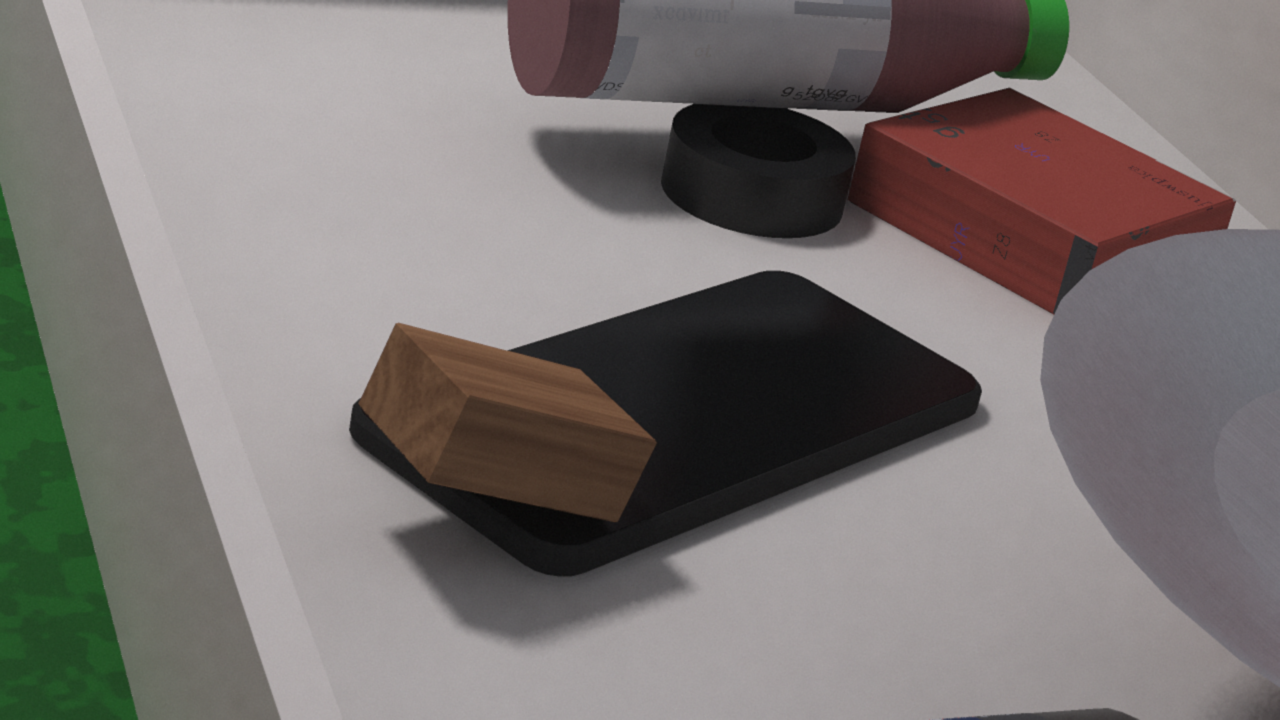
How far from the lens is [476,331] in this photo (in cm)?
65.1

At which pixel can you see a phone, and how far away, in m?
(719, 412), 0.618 m

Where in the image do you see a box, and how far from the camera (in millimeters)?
(1024,191), 726 millimeters

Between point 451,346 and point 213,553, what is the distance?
13.7 cm

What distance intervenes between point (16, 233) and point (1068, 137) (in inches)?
12.43

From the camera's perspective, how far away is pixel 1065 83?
2.915 feet

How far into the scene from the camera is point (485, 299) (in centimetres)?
66.7

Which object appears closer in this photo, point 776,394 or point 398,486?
point 398,486

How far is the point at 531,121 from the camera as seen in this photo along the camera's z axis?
0.777 metres

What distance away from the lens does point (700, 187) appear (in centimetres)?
73.2

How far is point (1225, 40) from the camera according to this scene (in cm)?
82.4

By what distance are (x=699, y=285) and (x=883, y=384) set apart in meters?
0.073

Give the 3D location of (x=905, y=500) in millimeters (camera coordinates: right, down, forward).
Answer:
(64, 34, 613)

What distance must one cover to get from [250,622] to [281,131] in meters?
0.359

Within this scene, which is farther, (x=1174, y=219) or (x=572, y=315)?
(x=1174, y=219)

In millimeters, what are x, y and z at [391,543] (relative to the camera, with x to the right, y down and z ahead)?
(-55, 40, 557)

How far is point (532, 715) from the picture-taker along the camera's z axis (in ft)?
1.676

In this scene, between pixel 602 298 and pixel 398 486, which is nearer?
pixel 398 486

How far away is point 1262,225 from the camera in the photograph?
805 mm
